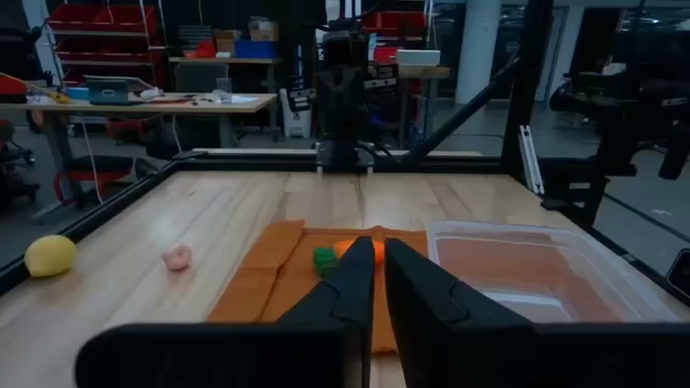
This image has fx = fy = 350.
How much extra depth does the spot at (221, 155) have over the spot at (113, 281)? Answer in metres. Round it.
Roughly 0.41 m.
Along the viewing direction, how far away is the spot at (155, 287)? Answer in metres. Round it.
Roughly 0.39 m.
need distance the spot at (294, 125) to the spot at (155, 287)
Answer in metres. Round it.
Roughly 4.12 m.
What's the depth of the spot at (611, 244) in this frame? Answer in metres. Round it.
Roughly 0.48 m.
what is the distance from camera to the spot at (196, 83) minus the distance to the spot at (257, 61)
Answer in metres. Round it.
Roughly -0.75 m.
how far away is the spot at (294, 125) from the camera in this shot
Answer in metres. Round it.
Roughly 4.37 m.
